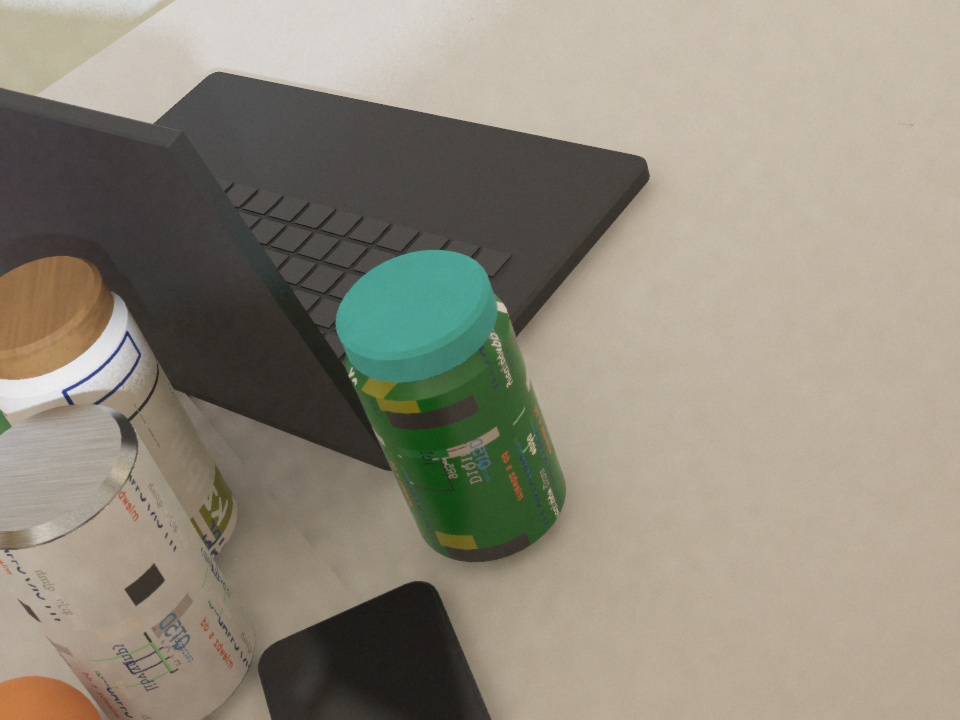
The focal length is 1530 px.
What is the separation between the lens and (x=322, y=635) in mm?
592

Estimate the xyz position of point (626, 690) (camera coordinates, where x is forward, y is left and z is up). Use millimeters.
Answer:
(549, -52, -118)

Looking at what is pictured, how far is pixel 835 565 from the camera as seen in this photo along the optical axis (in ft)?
1.850

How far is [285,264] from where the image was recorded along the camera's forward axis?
2.512 feet

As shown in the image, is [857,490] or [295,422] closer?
[857,490]

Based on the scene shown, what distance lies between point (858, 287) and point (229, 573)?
296mm

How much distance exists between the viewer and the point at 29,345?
552 mm

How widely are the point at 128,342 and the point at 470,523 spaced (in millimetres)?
146

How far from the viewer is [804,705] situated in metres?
0.526

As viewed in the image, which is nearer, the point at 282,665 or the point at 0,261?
the point at 282,665

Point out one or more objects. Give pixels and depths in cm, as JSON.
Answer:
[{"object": "can", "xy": [116, 568], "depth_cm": 52.6}, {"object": "laptop", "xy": [308, 215], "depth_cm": 78.9}]

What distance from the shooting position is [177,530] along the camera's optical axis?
0.549m

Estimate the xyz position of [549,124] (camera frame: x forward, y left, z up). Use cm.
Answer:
(81.7, -3.7, 12.5)

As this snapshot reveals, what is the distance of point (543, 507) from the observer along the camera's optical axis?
598 millimetres

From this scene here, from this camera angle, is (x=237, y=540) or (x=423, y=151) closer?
(x=237, y=540)

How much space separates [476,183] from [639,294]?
0.119 m

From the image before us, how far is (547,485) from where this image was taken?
1.957ft

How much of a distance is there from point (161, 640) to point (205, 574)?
0.096ft
